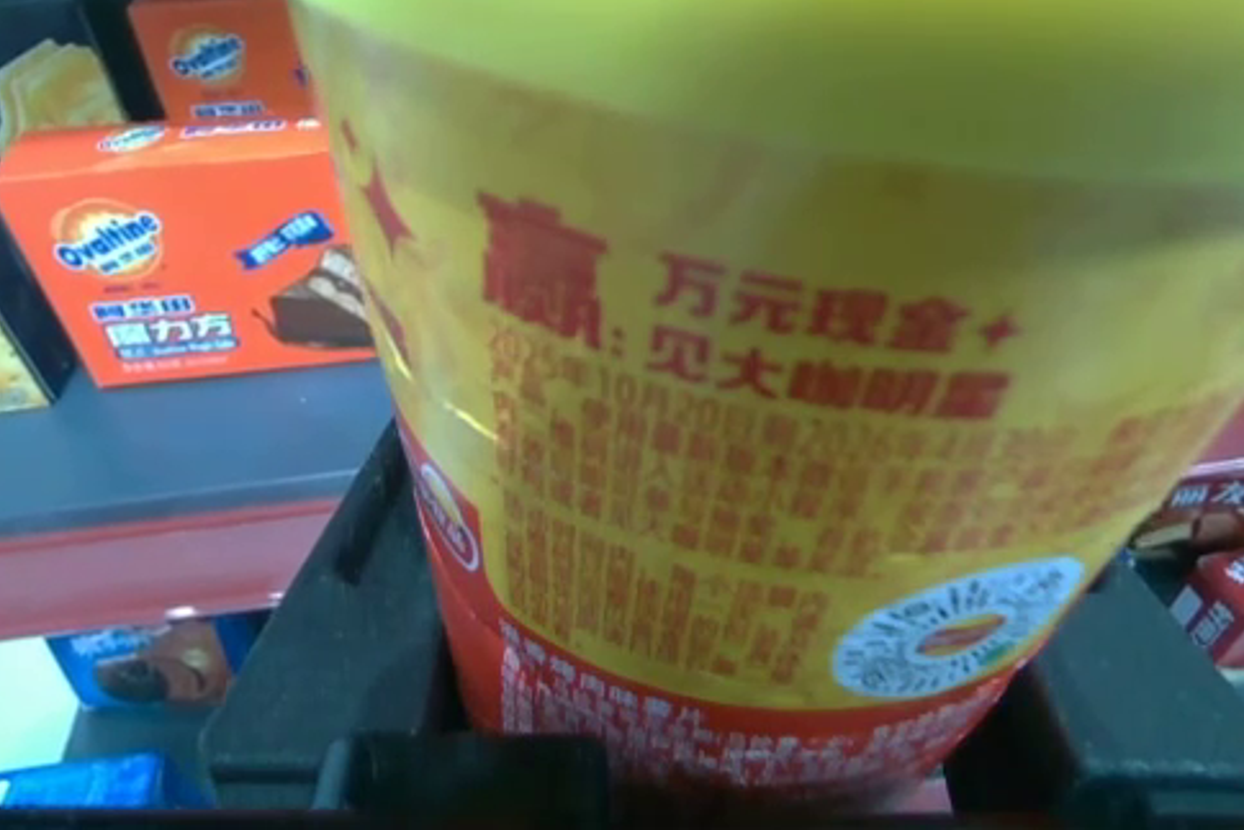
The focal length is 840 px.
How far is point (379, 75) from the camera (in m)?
0.04
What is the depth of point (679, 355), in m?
0.04
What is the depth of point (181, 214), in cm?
30.6
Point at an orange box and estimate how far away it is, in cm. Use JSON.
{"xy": [173, 222], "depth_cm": 30.7}
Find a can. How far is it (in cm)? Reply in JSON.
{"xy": [870, 201], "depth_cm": 3.6}
